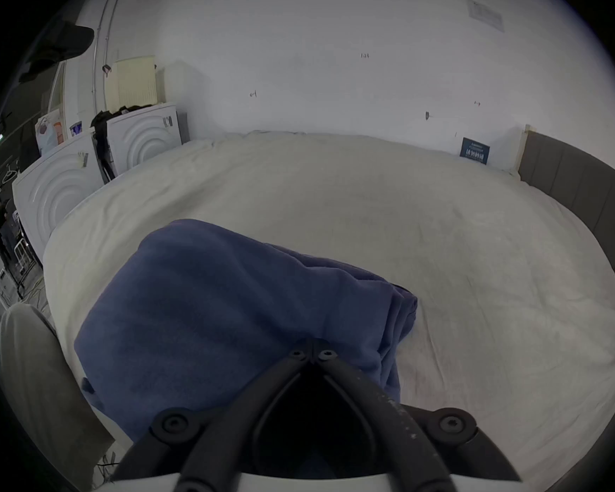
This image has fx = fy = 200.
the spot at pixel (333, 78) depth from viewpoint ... 80.0 cm
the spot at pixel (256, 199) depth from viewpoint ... 28.3 cm
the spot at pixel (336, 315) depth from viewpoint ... 10.7 cm
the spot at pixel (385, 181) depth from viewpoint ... 33.9 cm
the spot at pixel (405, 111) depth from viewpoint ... 79.2 cm
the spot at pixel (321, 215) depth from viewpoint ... 24.7 cm
